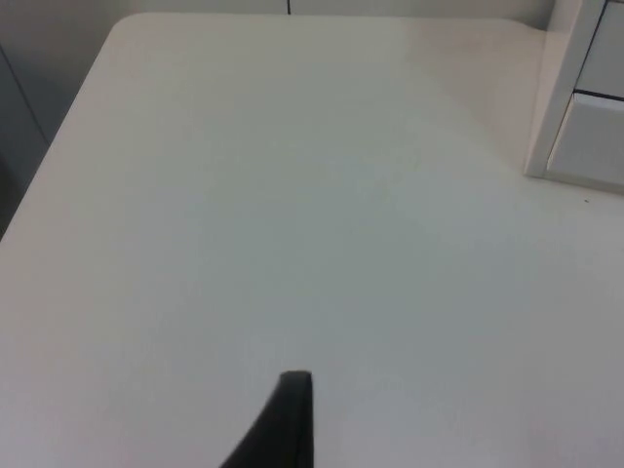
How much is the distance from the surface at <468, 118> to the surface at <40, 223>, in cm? The estimated distance from the surface at <40, 223> to the surface at <468, 118> is 41.8 centimetres.
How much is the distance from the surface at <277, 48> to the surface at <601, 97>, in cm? The estimated distance from the surface at <601, 97> to the surface at <277, 48> is 36.8 centimetres.
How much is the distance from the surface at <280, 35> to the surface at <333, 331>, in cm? The estimated distance from the surface at <333, 331> to the surface at <280, 35> is 41.4 centimetres.
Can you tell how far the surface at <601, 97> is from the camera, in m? The surface at <601, 97> has a depth from the camera of 0.472 metres.
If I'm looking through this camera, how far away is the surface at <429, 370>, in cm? Looking through the camera, the surface at <429, 370> is about 42.8 centimetres away.
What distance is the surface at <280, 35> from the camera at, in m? The range from the camera to the surface at <280, 35> is 0.714 metres.
